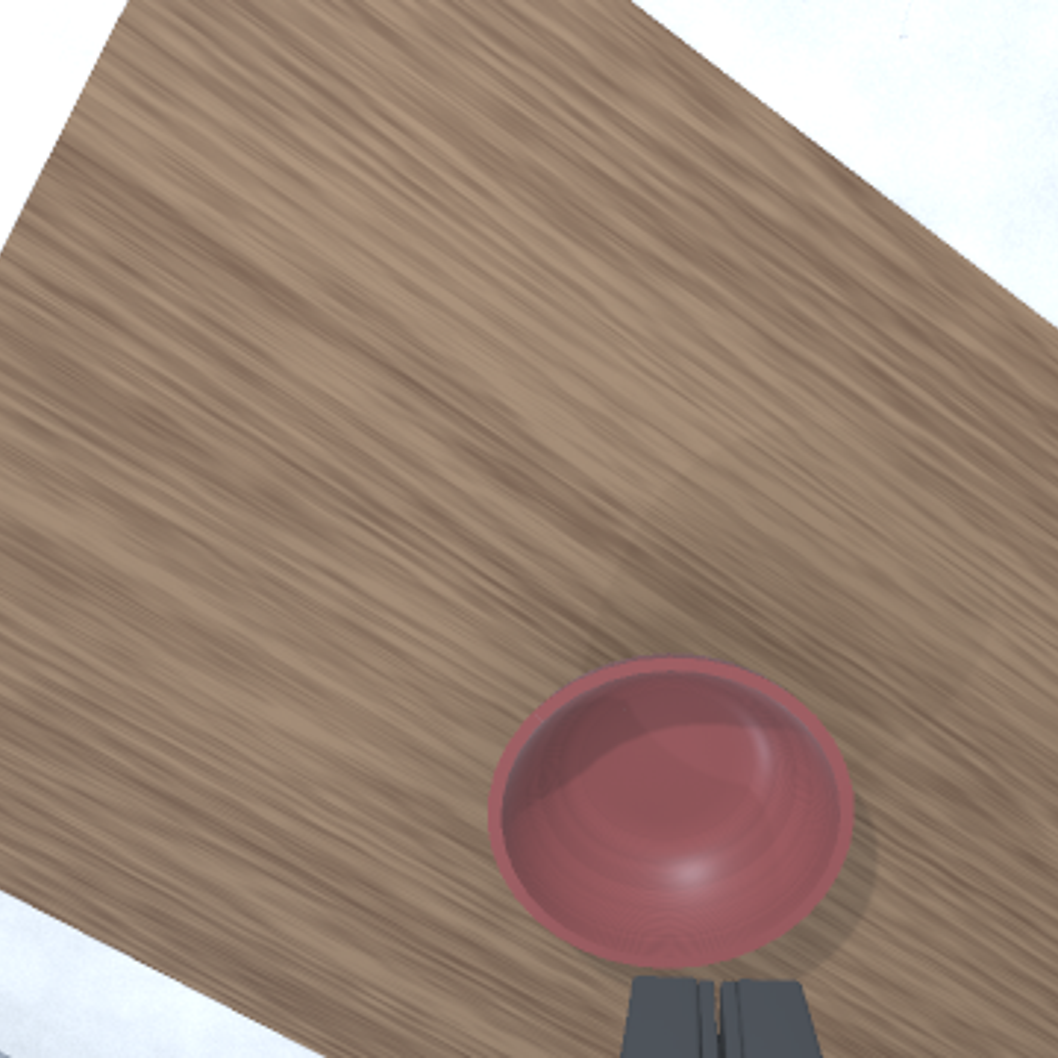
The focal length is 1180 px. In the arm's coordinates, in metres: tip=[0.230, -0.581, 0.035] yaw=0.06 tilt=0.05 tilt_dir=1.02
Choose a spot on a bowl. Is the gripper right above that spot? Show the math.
Bowl: at (671, 812)
Where the gripper would land: (669, 599)
Error right in the picture ≈ 0.002 m
Error up in the picture ≈ -0.054 m
Picture right, in the arm's axes = (cos(yaw), sin(yaw)) = (cos(0.06), sin(0.06)) = (0.998, 0.060)
Picture up, in the arm's axes = (-sin(yaw), cos(yaw)) = (-0.060, 0.998)
Move = error right × picture right + error up × picture up = 0.002 × (0.998, 0.060) + (-0.054) × (-0.060, 0.998) = (0.005, -0.054) m
Target = tip + move = (0.230, -0.581) + (0.005, -0.054) = (0.235, -0.635) m
Length of the move = √(0.005² + (-0.054)²) = 0.054 m
Lined up (within 0.02 m)? 0.054 ≥ 0.02, so no
